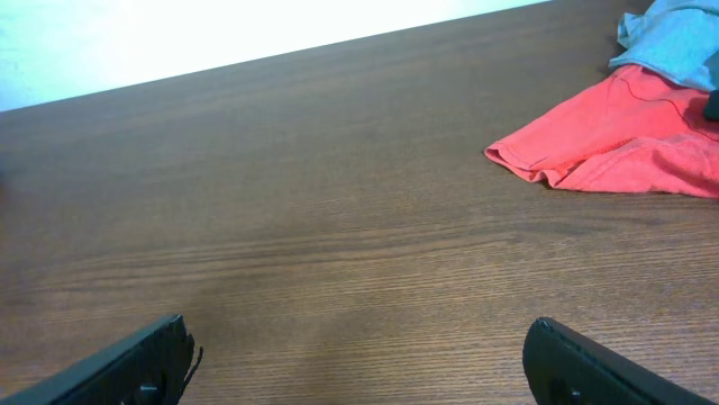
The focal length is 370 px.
Do you need to move left to be aligned with the blue cloth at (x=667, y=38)?
a. No b. Yes
a.
How far is it, along the gripper's heading, from the fingertips to the blue cloth?
a. 16.8 centimetres b. 9.1 centimetres c. 31.1 centimetres d. 4.9 centimetres
c.
